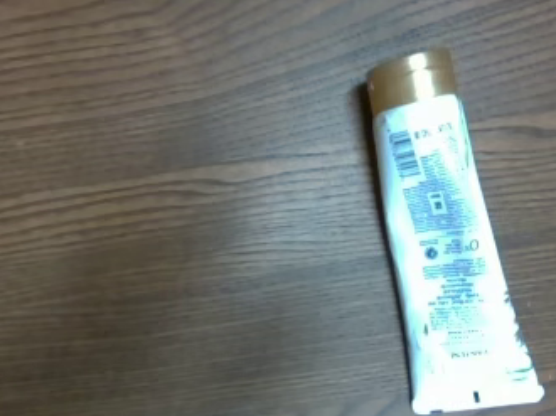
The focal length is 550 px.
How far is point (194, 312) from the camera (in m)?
0.344
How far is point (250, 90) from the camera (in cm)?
33.4
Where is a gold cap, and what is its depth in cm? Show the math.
Location: (413, 78)
Opposite edges: (369, 92), (452, 67)
Span in pixels = √((452 − 369)² + (92 − 67)²) = 87 px
Real span ≈ 4.6 cm
Depth = focal length × real span / span in pixels = 550 × 4.6 / 87 = 29.1 cm
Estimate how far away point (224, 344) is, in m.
0.346
